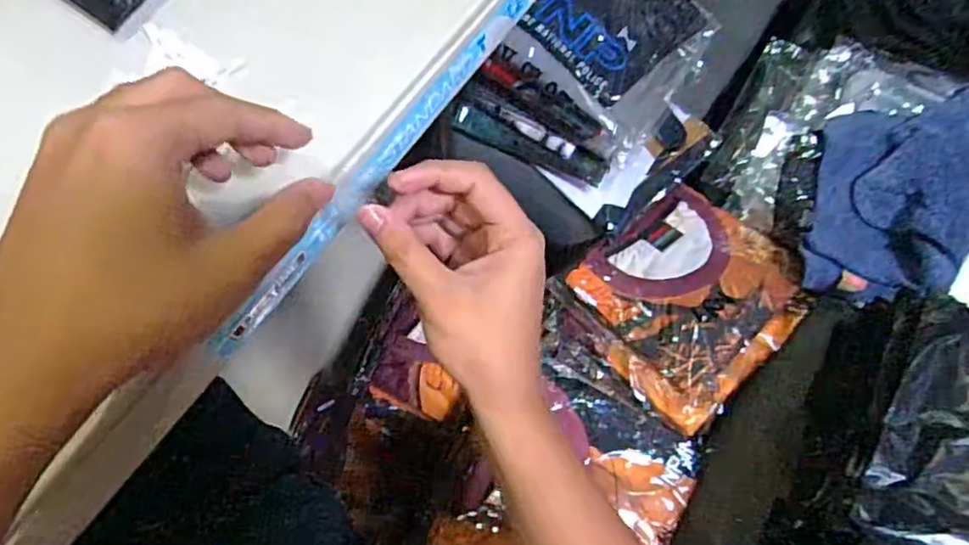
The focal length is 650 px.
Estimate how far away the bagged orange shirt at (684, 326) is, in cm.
70.2
